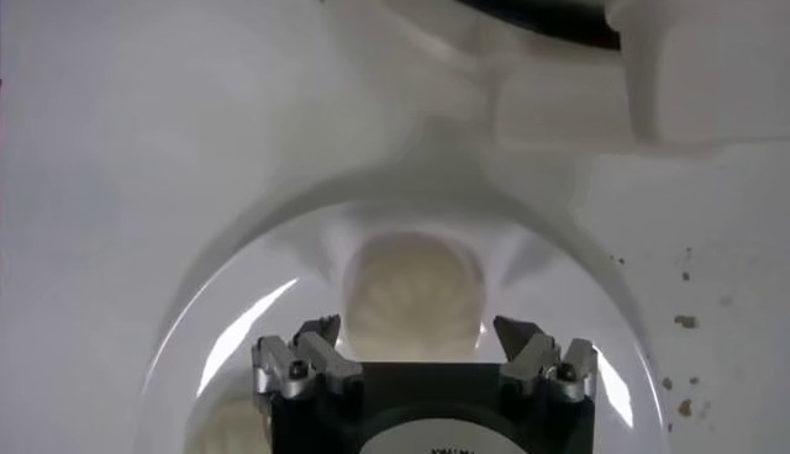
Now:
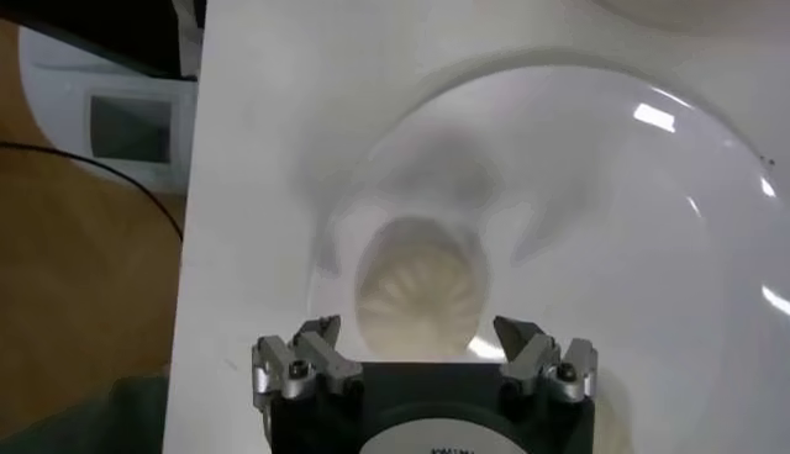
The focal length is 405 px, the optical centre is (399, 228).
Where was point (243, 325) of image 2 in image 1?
out of view
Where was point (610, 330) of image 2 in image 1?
out of view
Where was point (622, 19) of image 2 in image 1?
[455, 123]
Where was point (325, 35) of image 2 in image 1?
[137, 169]
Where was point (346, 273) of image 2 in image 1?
[176, 435]
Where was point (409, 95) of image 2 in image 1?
[235, 227]
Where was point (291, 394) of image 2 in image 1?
on the gripper
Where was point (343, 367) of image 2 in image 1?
on the gripper
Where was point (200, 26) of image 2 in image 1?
hidden
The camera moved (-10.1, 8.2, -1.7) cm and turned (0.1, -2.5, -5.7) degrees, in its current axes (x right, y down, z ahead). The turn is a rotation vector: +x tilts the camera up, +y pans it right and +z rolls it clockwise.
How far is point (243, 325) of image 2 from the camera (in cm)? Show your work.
In image 1: out of view, so can't triangulate
Depth ≈ 28.1 cm
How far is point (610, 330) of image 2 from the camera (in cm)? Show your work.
In image 1: out of view, so can't triangulate
Depth ≈ 27.3 cm
